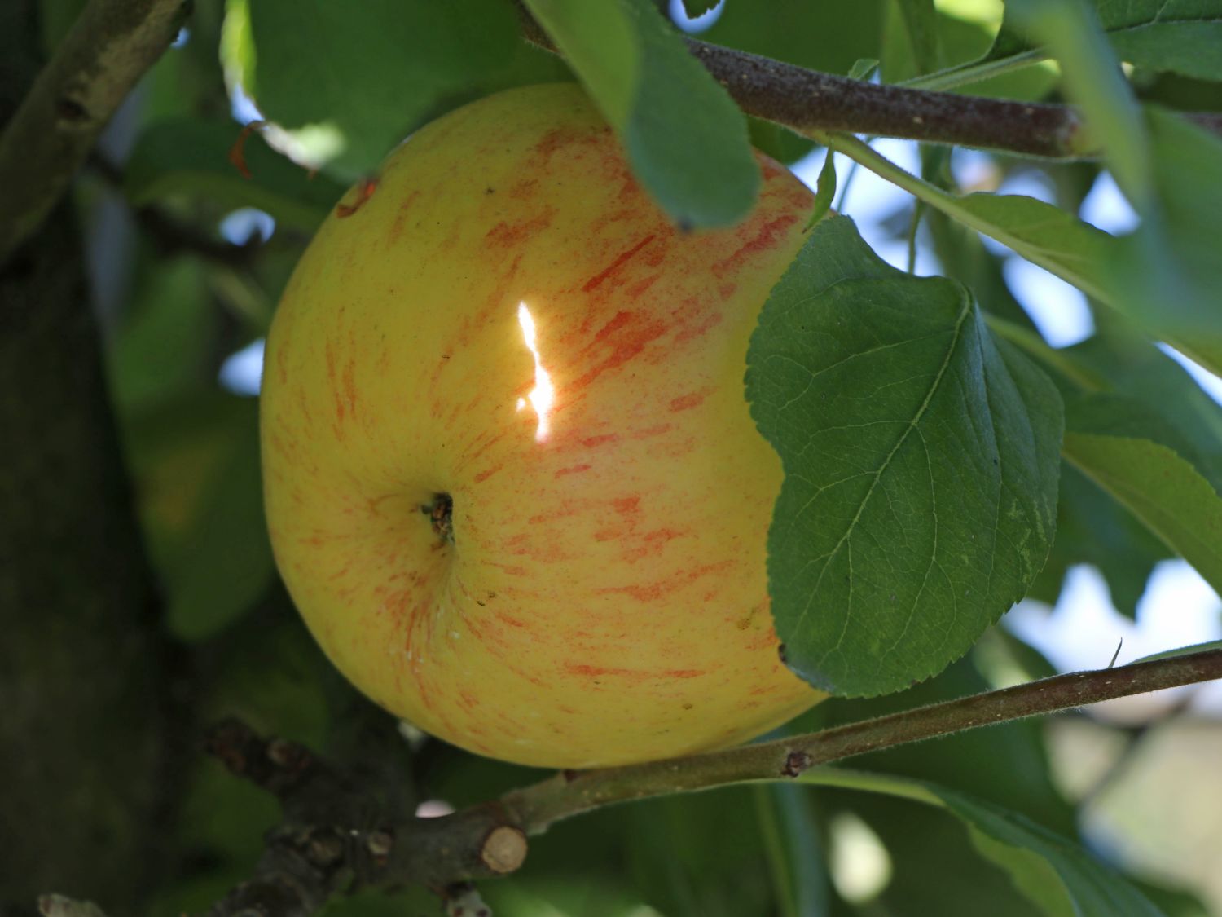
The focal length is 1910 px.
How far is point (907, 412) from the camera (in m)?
0.209
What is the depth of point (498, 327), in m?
0.210
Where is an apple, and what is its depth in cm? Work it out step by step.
Location: (530, 447)
Endpoints: (472, 104), (589, 764)
Span in pixels = √((589 − 472)² + (764 − 104)²) = 670 px
True span ≈ 7.6 cm
Depth = focal length × true span ÷ span in pixels = 1910 × 7.6 ÷ 670 = 21.7 cm
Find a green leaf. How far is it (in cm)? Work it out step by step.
Location: (894, 467)
Endpoints: (850, 222), (916, 680)
Span in pixels = √((916 − 850)² + (680 − 222)²) = 463 px
True span ≈ 5.0 cm
Depth = focal length × true span ÷ span in pixels = 1910 × 5.0 ÷ 463 = 20.6 cm
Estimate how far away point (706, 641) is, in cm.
21.3
